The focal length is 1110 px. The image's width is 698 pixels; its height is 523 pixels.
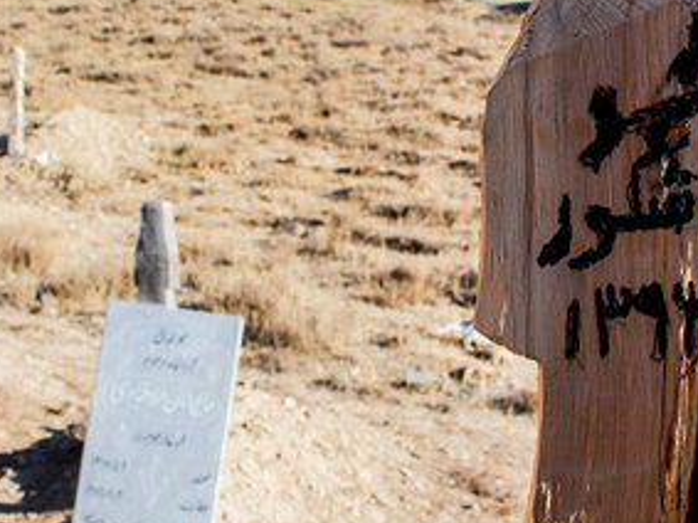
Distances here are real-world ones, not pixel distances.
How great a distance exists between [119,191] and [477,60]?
1085 cm

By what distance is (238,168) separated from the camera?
14629mm

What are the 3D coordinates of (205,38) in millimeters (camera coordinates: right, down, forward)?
(-3037, -4734, 23304)

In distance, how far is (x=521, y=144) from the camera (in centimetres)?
167

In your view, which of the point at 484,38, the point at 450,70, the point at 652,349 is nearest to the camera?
the point at 652,349

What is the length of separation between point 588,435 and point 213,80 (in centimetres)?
1899

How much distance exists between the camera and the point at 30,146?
1411cm

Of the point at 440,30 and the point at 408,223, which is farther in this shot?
the point at 440,30

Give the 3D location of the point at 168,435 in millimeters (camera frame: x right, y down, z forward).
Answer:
(-783, 754, 4810)

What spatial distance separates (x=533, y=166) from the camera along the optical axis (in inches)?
65.3

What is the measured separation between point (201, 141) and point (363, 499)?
425 inches

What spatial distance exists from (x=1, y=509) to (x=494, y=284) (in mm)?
4133

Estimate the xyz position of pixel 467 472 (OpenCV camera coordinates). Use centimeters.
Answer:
(64, 115, 612)

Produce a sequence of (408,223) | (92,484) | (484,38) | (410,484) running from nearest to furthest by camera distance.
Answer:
(92,484) → (410,484) → (408,223) → (484,38)

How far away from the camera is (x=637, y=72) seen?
1603 mm

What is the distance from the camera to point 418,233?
11.7m

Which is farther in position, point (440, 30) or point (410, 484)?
point (440, 30)

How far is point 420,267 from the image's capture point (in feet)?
33.3

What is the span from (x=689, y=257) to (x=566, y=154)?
0.76 feet

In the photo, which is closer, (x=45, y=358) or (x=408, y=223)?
(x=45, y=358)

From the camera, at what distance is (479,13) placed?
34.8m

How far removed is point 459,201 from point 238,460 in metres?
8.06

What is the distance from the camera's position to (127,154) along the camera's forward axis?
48.6ft
